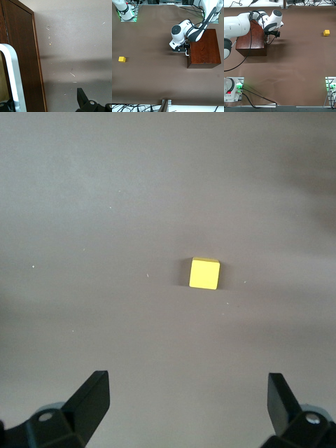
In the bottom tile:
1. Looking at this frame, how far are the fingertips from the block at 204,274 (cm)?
About 33.1 centimeters.
